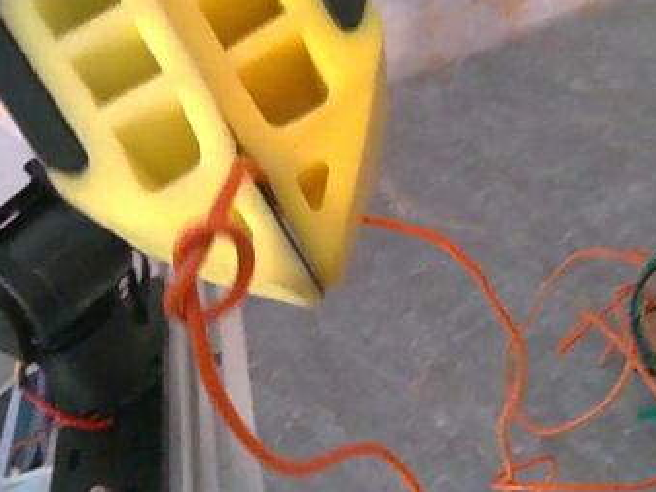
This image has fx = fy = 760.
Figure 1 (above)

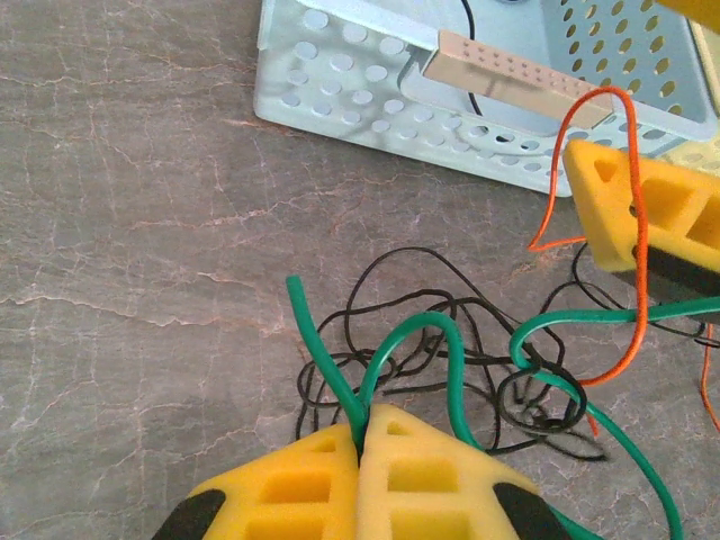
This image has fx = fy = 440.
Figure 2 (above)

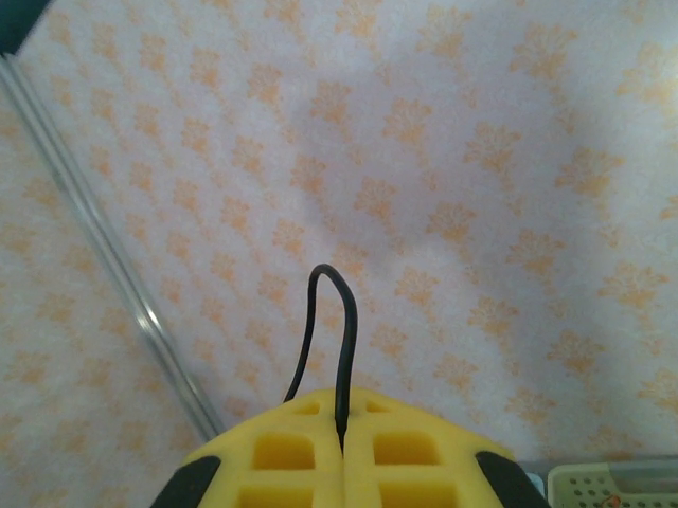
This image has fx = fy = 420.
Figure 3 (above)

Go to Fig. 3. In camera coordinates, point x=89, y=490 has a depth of 61.0cm.
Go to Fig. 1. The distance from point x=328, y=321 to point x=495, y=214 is 13.0cm.
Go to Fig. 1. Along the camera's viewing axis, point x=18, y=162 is 37.4cm out.
